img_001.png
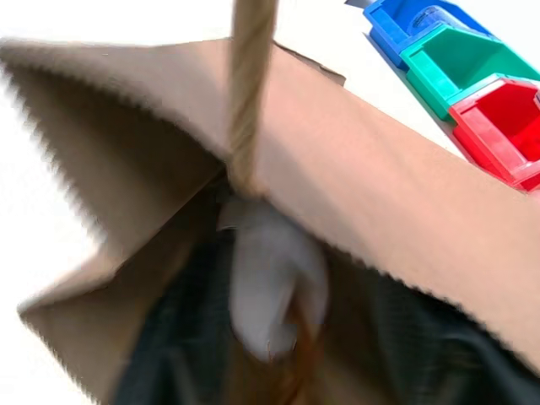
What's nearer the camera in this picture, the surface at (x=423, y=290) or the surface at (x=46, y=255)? the surface at (x=423, y=290)
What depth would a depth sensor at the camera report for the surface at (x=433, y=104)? 41.1 cm
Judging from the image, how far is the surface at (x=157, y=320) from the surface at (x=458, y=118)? 41.5 cm
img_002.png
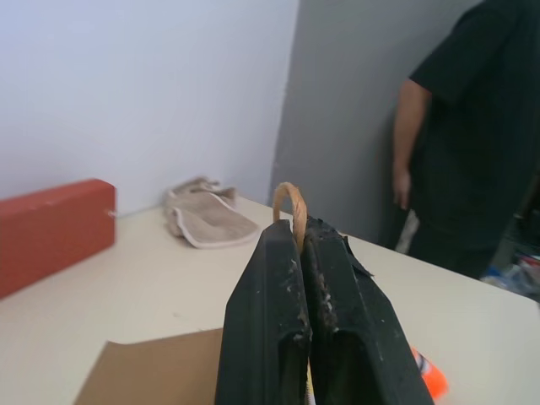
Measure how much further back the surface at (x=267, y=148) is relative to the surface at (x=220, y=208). 32.1 cm
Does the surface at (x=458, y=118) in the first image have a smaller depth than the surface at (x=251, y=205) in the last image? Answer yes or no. yes
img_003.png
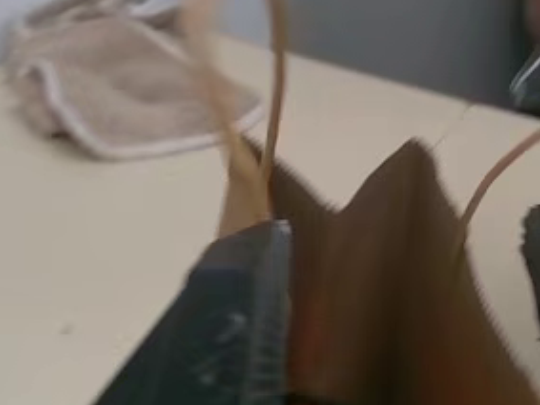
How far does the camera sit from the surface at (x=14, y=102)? 64.0 cm
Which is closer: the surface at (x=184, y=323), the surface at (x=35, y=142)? the surface at (x=184, y=323)
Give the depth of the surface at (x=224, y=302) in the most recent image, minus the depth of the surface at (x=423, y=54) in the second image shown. -81.4 cm
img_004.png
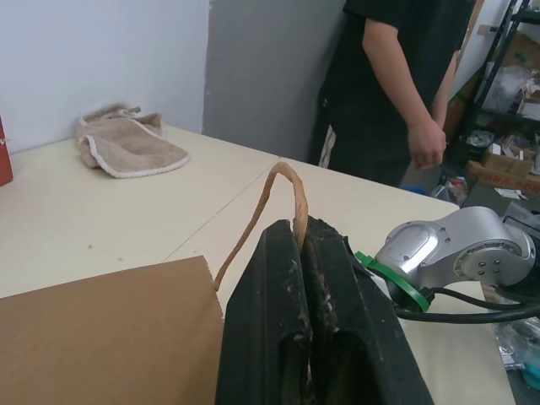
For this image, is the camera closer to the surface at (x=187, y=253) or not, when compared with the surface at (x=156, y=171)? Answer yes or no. yes
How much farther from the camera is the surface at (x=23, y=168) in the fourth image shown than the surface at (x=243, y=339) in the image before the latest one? 47.9 cm
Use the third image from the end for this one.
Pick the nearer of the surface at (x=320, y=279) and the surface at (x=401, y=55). the surface at (x=320, y=279)
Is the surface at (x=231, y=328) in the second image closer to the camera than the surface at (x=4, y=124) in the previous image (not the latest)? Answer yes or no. yes
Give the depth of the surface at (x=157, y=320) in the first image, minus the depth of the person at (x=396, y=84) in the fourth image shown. -74.6 cm
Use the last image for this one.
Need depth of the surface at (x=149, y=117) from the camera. 72.5 cm
